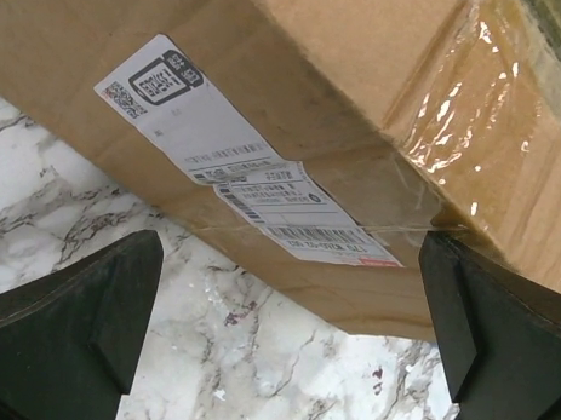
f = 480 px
**What depth does the camera see point column 288, row 102 at, in metres?**
0.12 m

**What's the length of the vector from point column 288, row 102 to point column 474, row 333, in metres?**
0.07 m

**What's the spatial distance between point column 252, row 80 and point column 336, row 208, in metres?**
0.06 m

**quick q: point column 474, row 333 under 0.06 m from the cam?**
No

